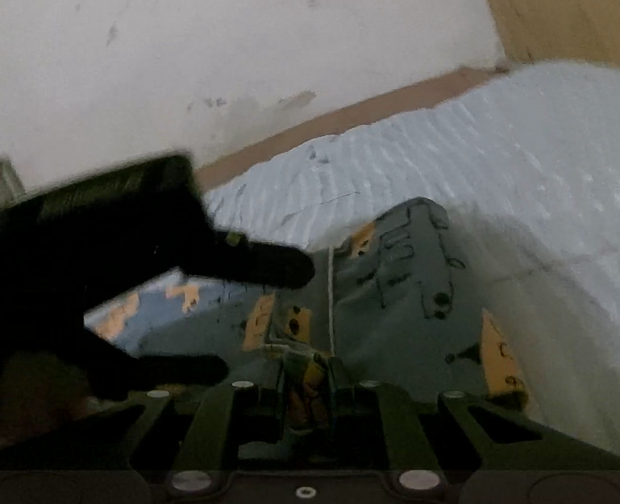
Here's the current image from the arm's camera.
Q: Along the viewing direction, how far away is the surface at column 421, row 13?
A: 1177 mm
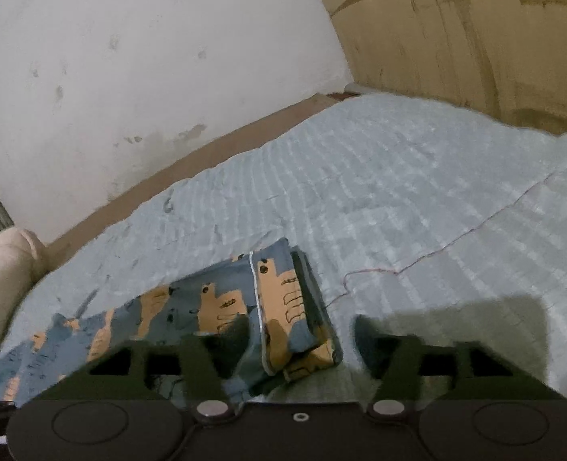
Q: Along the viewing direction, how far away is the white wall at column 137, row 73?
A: 1196 mm
